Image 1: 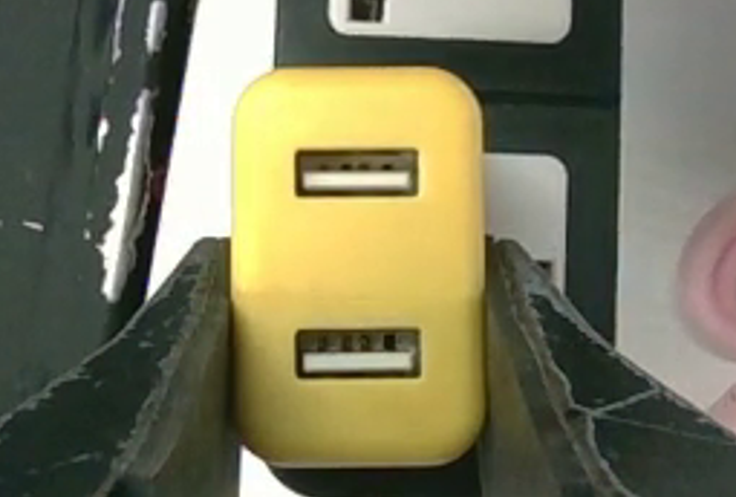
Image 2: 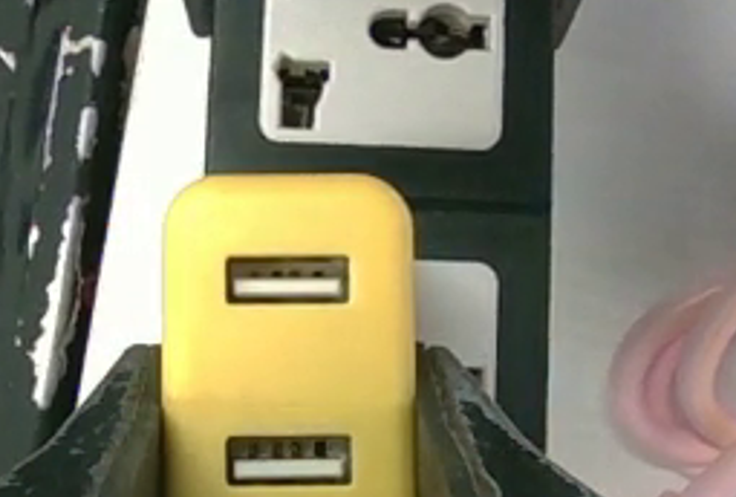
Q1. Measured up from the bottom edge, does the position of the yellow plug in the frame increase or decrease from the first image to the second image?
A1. decrease

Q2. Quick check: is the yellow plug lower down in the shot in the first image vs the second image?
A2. no

